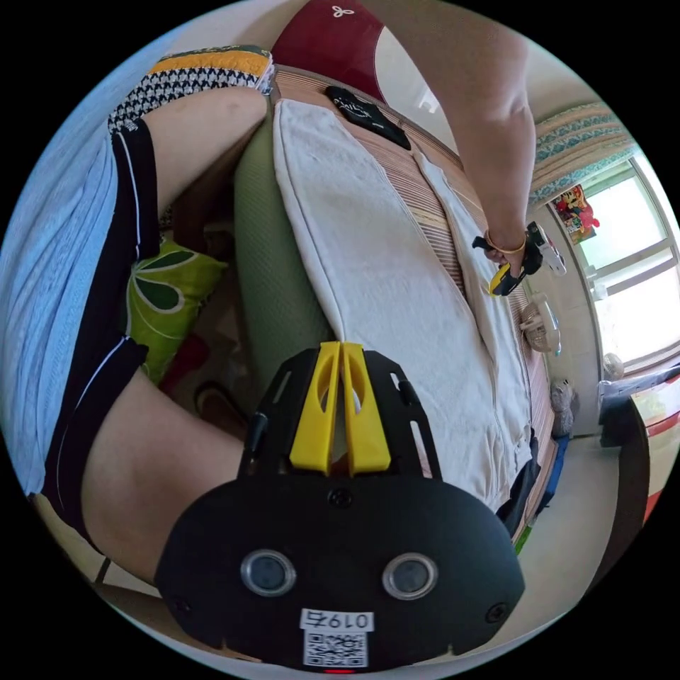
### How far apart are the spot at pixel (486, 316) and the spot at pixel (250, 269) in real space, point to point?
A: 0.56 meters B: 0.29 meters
A

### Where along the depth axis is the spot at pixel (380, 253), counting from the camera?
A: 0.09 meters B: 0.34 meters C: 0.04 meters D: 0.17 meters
B

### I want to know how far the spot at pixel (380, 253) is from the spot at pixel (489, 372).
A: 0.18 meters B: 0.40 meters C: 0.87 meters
B

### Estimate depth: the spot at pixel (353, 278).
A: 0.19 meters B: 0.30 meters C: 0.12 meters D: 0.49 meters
B

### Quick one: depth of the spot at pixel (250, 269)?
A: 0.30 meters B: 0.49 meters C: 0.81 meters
A

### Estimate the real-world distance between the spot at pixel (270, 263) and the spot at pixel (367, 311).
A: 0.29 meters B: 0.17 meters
B

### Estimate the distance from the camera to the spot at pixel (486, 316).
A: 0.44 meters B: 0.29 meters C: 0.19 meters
A

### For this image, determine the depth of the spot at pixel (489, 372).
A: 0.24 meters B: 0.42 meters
B

